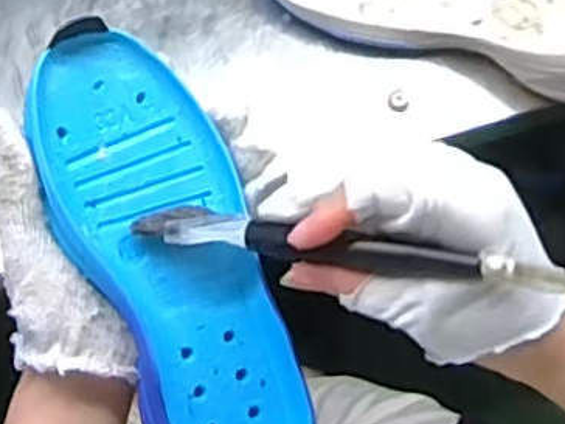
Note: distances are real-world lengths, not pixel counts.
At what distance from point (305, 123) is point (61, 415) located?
0.332 m

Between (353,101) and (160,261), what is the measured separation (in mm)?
306

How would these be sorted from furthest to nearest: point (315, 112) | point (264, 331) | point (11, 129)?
point (315, 112) → point (264, 331) → point (11, 129)

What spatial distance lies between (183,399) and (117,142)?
0.407 feet

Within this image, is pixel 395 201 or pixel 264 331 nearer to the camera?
pixel 395 201

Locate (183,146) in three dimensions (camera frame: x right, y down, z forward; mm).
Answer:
(-47, -31, 422)

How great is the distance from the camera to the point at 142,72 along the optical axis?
41.0cm

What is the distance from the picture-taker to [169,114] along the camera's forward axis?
0.419 meters

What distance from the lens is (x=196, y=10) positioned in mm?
680

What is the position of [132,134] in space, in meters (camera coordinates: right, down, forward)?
(-0.070, -0.037, 0.412)

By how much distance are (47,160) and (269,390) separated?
15.0 cm

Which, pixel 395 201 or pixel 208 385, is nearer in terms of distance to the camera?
pixel 395 201

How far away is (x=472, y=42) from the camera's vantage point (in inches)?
26.33

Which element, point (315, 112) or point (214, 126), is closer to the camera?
point (214, 126)

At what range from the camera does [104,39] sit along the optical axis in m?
0.400

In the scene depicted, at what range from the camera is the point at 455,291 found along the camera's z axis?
0.359 meters

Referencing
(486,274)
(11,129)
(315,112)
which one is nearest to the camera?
(486,274)

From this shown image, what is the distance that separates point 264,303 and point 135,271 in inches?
2.47

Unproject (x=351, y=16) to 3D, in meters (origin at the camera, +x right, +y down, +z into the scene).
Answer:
(0.049, -0.144, 0.670)

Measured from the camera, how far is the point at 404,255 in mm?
360

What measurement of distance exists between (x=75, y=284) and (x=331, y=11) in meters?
0.352

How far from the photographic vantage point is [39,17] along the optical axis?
670 mm

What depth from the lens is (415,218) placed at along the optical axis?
0.350 metres
